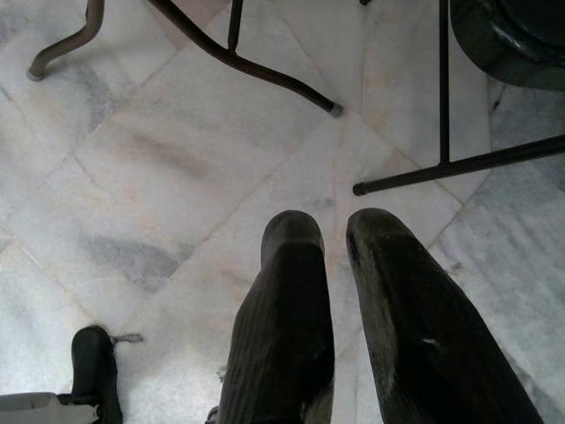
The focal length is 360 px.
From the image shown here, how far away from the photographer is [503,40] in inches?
11.30

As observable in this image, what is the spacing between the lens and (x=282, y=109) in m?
0.714

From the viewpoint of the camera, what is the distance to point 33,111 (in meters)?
0.722

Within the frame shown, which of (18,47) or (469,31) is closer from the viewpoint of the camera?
(469,31)

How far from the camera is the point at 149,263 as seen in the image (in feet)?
2.200

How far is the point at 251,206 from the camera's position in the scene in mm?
686

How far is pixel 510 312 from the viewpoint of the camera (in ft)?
2.148

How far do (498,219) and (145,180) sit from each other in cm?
69.3

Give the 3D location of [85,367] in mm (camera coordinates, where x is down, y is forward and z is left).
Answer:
(281, 612, 339)

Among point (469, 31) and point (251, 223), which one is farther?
point (251, 223)

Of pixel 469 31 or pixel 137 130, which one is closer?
pixel 469 31

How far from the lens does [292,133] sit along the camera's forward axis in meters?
0.707

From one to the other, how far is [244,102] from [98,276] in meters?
0.440

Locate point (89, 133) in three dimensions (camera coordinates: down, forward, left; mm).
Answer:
(-146, 712, 384)

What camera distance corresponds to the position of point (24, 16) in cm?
75.1

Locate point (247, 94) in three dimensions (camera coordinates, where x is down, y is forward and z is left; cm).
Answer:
(-22.8, 71.8, 6.6)

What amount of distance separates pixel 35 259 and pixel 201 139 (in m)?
0.394

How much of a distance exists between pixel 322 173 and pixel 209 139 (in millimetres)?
235

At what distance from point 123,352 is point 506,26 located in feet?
2.386

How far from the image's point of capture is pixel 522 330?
25.60 inches

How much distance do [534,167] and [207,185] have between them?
648 millimetres
